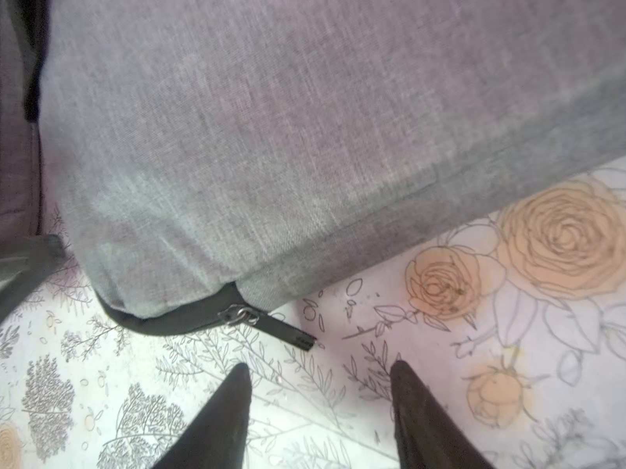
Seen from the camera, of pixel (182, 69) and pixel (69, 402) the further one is pixel (69, 402).
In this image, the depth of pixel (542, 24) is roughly 68 mm.
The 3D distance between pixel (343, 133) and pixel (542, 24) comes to 58 mm.
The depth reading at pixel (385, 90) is 78 mm.
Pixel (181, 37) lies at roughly 97 mm from the camera.
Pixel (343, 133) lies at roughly 82 mm from the camera.
